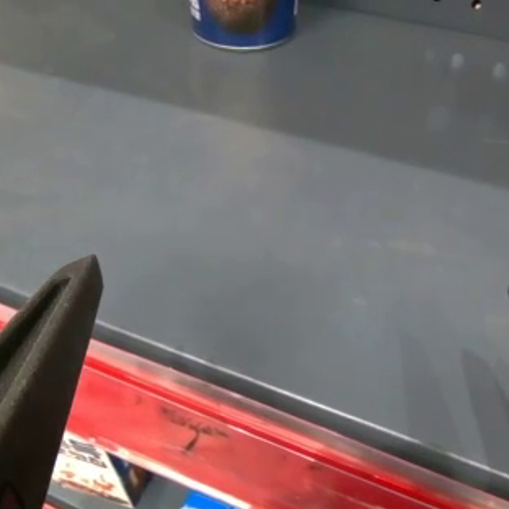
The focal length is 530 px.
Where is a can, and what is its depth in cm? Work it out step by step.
Pixel: (235, 30)
Endpoints: (194, 24), (294, 24)
Apparent size = 294 − 194 = 100 px
True size ≈ 5.5 cm
Depth = focal length × true size / apparent size = 530 × 5.5 / 100 = 29.1 cm
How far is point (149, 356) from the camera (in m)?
0.170
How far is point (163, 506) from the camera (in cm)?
50.0
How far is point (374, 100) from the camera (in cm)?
24.9
